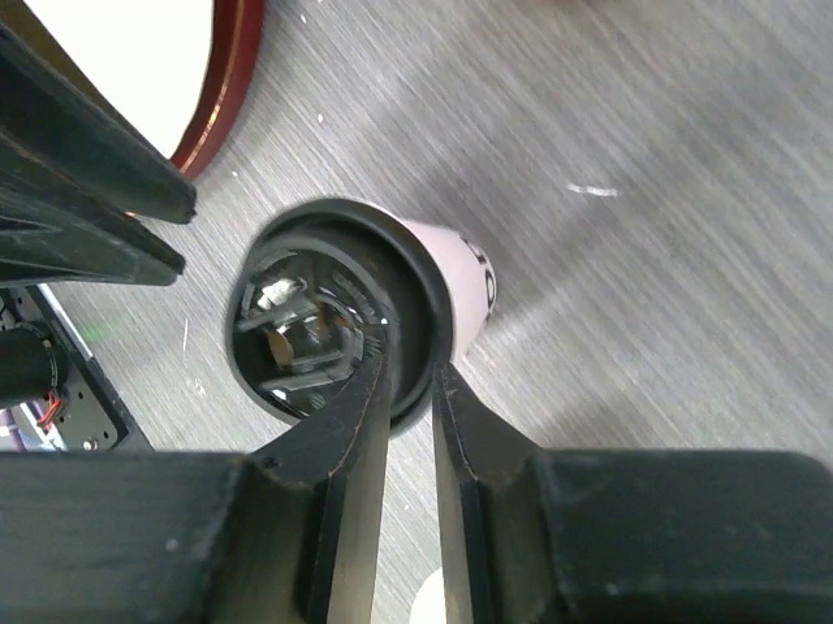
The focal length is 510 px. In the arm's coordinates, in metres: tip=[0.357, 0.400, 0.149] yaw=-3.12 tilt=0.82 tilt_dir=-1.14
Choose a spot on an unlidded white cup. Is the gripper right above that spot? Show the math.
Unlidded white cup: pixel (414, 280)
Where the gripper would land: (425, 363)
Gap right in the image ≈ -0.004 m
Gap up in the image ≈ 0.026 m
Image right, in the arm's axes = (cos(yaw), sin(yaw)) = (cos(-3.12), sin(-3.12)) = (-1.000, -0.022)
Image up, in the arm's axes = (-sin(yaw), cos(yaw)) = (0.022, -1.000)
Move = gap right × image right + gap up × image up = -0.004 × (-1.000, -0.022) + 0.026 × (0.022, -1.000) = (0.005, -0.026) m
Target = tip + move = (0.357, 0.400) + (0.005, -0.026) = (0.362, 0.374) m
Length of the move = √(0.005² + (-0.026)²) = 0.026 m
Lined up (within 0.02 m)? 0.026 ≥ 0.02, so no
